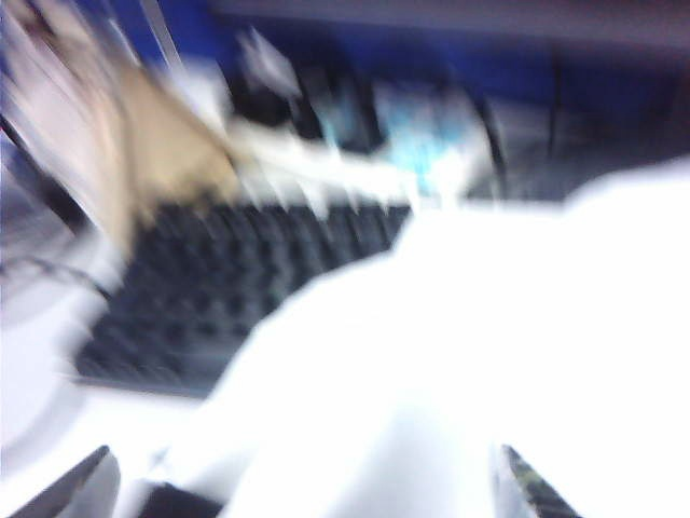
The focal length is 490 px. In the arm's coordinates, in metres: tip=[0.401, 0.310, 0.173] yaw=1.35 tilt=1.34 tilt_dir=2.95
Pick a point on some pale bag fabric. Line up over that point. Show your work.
Pale bag fabric: pixel (518, 357)
Spot straight below the gripper: below the picture
Offset right in the picture ≈ 0.056 m
Offset up in the picture ≈ 0.053 m
Picture right, in the arm's axes = (cos(yaw), sin(yaw)) = (cos(1.35), sin(1.35)) = (0.219, 0.976)
Picture up, in the arm's axes = (-sin(yaw), cos(yaw)) = (-0.976, 0.219)
Move = offset right · picture right + offset up · picture up = 0.056 · (0.219, 0.976) + 0.053 · (-0.976, 0.219) = (-0.039, 0.066) m
Goal = tip + move = (0.401, 0.310) + (-0.039, 0.066) = (0.362, 0.376) m
Length of the move = √((-0.039)² + 0.066²) = 0.077 m
Lined up already (within 0.02 m)? 0.077 ≥ 0.02, so no
